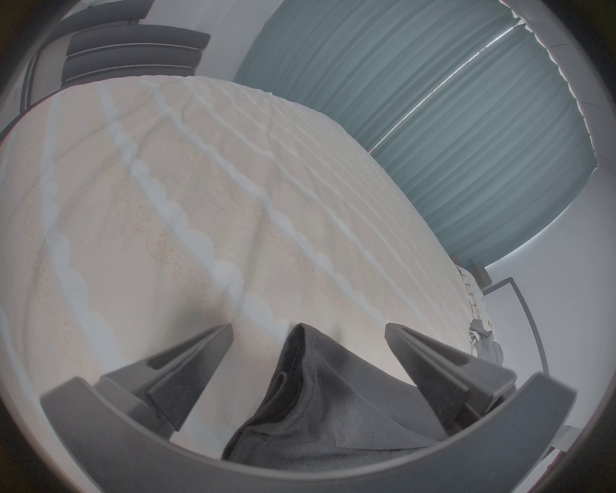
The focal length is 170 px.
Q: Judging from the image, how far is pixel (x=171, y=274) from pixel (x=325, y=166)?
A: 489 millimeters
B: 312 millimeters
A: B
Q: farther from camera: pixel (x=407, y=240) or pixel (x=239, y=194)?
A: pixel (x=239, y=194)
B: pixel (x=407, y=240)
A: B
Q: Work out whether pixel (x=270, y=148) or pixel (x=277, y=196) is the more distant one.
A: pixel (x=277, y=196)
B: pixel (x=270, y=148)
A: B
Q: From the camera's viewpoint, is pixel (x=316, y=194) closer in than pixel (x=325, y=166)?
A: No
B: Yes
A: B
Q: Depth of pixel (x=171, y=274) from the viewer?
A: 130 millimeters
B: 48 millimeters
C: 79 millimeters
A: C
